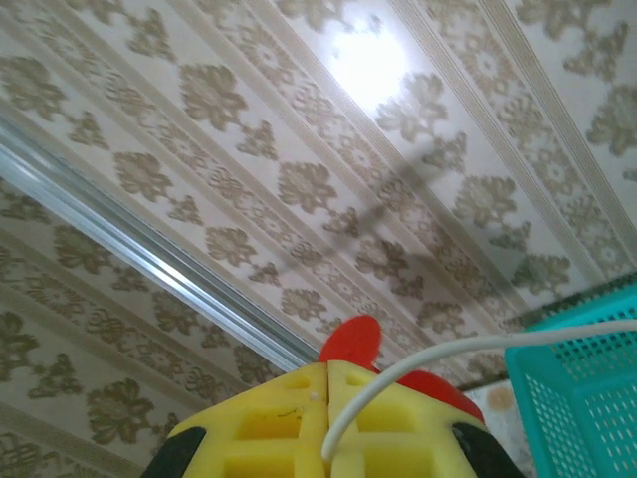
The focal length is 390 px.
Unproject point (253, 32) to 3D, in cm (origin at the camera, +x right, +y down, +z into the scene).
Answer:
(-6.1, -18.3, 34.1)

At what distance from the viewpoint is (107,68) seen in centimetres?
37.6

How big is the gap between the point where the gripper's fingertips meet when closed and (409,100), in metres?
0.324

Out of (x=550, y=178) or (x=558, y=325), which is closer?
(x=550, y=178)

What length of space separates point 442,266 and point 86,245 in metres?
0.434

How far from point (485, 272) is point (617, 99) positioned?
8.86 inches

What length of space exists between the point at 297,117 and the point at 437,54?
0.461ft

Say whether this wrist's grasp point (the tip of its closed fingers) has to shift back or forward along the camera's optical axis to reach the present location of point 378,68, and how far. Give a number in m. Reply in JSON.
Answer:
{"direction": "forward", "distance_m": 0.253}

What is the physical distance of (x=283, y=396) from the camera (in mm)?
74

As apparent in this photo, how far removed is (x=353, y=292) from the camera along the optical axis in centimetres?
53.3

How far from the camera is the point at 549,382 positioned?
0.486 metres

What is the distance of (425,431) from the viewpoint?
6.2cm

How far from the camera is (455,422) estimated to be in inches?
2.52

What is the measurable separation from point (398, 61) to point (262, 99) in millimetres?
133

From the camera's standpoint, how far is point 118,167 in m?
0.449

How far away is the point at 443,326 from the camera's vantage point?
0.552 metres

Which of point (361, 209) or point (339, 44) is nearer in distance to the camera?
point (339, 44)

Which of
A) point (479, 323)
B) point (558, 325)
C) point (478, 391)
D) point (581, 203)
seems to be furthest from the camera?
point (478, 391)

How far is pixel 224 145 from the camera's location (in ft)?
1.364

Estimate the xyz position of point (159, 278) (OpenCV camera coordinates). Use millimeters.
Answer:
(-212, 50, 504)

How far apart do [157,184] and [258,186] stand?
0.123m

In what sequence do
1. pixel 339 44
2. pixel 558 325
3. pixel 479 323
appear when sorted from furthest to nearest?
pixel 479 323
pixel 558 325
pixel 339 44

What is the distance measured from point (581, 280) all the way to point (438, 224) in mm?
194

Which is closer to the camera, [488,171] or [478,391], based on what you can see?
[488,171]

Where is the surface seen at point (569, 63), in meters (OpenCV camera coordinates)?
(0.209, -0.149, 0.324)

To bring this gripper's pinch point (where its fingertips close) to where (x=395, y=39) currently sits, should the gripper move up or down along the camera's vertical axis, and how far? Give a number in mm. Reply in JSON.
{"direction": "up", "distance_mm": 206}

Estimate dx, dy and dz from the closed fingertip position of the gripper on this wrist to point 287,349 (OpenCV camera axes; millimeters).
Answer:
(-54, 130, 490)
